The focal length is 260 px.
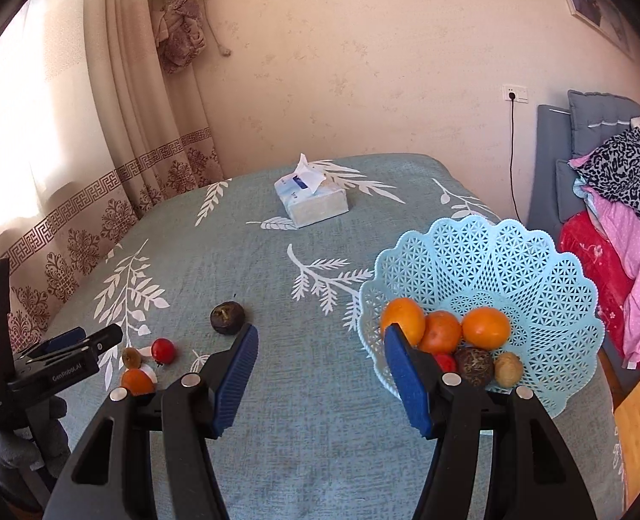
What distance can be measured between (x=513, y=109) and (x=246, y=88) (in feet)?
4.30

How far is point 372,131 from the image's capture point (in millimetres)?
1058

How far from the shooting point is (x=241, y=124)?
3.460ft

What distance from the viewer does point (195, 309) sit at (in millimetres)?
301

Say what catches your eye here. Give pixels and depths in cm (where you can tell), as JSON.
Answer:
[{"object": "wooden stool", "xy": [639, 427]}, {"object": "dark fruit", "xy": [474, 365], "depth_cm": 15.7}, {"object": "light blue basket", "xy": [535, 257], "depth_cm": 19.7}, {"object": "small brown fruit", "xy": [508, 368], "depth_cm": 14.4}]

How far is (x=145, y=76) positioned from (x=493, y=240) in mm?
1024

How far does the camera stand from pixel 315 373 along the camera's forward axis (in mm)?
210

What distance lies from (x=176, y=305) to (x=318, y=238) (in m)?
0.22

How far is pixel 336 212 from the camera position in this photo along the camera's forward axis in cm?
40.7

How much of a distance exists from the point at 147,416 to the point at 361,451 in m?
0.15

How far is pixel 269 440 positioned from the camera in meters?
0.17

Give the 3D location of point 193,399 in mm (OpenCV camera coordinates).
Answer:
(-39, 43, 66)

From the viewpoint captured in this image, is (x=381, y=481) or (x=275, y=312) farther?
(x=275, y=312)

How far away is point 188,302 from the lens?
314 millimetres

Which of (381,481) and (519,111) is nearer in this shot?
(381,481)

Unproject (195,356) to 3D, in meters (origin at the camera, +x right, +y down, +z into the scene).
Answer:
(-0.132, 0.102, 0.242)

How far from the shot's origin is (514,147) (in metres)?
1.01

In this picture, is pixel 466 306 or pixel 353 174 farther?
pixel 353 174
